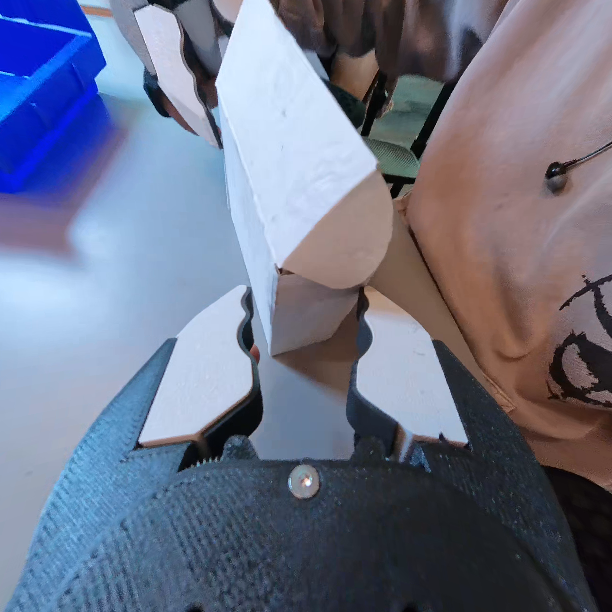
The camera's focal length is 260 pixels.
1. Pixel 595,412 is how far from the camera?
226mm
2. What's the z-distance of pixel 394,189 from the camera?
451mm
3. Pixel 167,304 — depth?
204mm
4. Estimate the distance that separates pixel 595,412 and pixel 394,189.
387mm
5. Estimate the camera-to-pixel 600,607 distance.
140mm
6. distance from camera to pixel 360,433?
76mm
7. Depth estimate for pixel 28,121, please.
217mm
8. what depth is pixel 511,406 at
226mm
